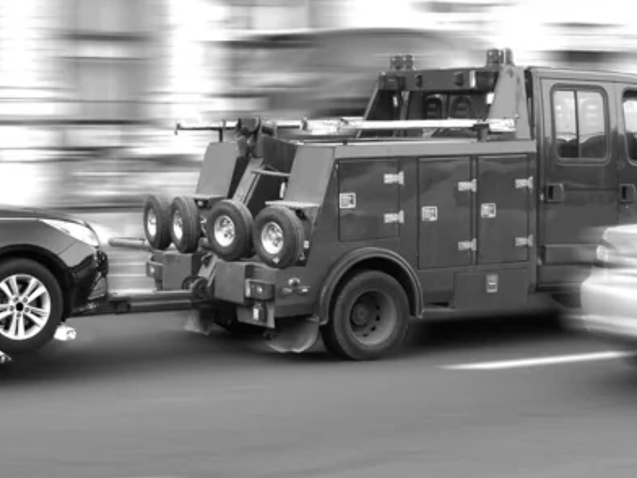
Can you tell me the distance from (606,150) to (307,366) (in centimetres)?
307

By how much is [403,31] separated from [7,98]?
5.13m

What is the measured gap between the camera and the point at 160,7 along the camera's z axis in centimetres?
1717

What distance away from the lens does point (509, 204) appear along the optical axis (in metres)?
10.6

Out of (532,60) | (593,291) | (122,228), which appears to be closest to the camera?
(593,291)

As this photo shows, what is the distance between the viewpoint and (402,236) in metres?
10.1

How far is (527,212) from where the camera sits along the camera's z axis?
1071 cm

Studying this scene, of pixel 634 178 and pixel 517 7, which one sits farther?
pixel 517 7

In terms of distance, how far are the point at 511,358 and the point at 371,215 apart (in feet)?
4.97

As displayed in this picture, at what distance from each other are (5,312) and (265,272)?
5.86ft

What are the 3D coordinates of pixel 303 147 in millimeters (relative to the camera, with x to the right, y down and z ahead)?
(-107, -637, 9884)

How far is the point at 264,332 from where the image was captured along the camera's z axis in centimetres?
1095

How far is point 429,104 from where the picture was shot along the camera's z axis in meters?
11.8

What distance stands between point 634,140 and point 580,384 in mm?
2825

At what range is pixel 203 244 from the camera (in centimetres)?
1059

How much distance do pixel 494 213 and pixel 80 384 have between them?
3.30m

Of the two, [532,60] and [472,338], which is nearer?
[472,338]

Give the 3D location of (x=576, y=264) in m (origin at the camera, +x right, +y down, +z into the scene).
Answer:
(1.98, 0.19, 11.04)

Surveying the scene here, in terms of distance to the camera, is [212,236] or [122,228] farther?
[122,228]

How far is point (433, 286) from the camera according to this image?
1034cm

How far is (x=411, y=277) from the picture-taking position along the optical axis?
10.1 m

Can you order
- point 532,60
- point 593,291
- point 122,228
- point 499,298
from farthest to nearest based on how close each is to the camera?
1. point 532,60
2. point 122,228
3. point 499,298
4. point 593,291

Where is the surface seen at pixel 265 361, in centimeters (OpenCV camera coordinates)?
(-38, 88, 1020)
